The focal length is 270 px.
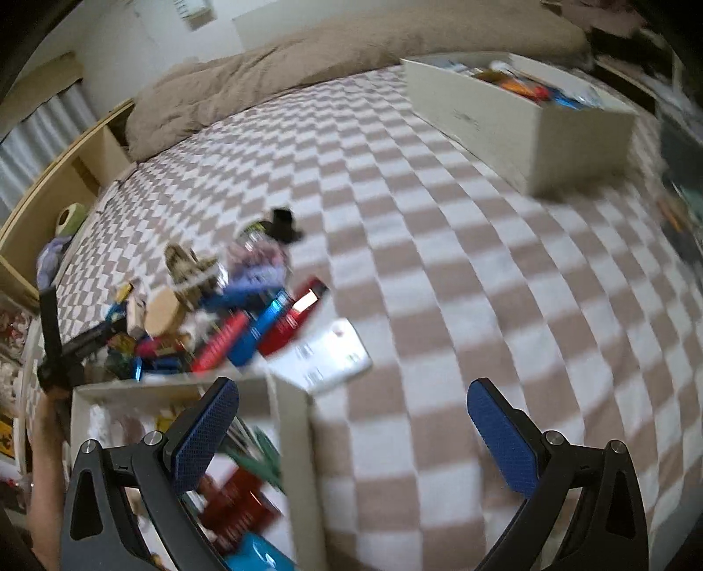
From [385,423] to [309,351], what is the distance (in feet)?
0.26

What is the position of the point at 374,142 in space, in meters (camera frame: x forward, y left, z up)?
(0.365, -0.030, 0.245)

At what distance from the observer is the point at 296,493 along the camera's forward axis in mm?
115

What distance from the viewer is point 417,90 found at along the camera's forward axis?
1.128 feet

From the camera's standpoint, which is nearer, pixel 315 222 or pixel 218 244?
pixel 315 222

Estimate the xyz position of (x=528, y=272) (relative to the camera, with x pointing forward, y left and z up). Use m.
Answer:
(0.195, -0.148, 0.025)

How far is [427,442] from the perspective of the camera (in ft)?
0.48

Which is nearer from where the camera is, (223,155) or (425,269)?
(425,269)

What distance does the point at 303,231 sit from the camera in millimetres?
284

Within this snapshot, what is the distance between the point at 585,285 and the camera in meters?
0.17

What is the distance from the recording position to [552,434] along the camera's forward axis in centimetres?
6.2

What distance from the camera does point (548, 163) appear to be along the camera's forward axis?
206 millimetres

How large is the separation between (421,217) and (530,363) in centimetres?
17.0

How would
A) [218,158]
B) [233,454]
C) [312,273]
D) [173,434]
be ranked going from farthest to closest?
[218,158]
[312,273]
[233,454]
[173,434]

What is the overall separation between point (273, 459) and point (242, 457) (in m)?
0.02

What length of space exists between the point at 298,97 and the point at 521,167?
67.8 centimetres

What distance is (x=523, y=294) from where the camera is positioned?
7.35 inches
